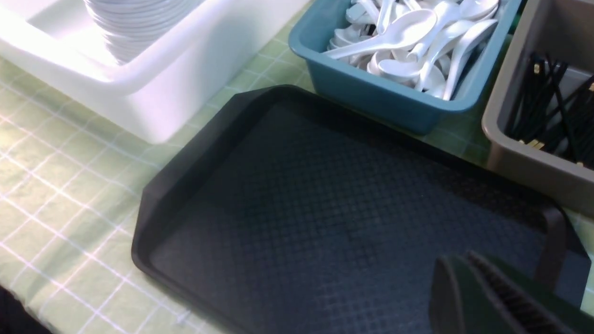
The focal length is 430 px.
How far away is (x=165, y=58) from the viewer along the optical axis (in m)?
0.433

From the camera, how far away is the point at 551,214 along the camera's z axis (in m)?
0.464

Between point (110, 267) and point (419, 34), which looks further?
point (419, 34)

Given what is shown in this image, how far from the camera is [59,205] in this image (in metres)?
0.494

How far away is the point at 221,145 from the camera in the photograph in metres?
0.513

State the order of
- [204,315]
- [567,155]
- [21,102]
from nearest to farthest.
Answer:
[204,315] < [567,155] < [21,102]

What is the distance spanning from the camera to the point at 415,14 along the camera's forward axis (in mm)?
522

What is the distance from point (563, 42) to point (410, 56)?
0.804 feet

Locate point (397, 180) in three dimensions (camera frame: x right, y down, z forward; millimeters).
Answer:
(117, 16, 499)

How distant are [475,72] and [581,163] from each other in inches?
6.37

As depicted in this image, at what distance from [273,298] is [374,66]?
0.290m

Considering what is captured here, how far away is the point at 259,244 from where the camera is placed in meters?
0.457

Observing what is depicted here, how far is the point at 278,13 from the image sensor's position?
2.018 feet

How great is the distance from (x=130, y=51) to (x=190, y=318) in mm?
329

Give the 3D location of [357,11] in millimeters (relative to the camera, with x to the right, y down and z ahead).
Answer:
(81, -207, 576)

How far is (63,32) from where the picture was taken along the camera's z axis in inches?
25.35

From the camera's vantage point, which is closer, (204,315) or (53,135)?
(204,315)

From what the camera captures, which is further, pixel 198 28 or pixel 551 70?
pixel 551 70

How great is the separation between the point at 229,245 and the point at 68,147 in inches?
9.84

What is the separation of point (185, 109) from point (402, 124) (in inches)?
10.62

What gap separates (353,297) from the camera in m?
0.422

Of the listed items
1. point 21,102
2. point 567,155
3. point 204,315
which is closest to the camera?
point 204,315

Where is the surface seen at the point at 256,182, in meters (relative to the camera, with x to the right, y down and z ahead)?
(-0.047, 0.019, 0.501)
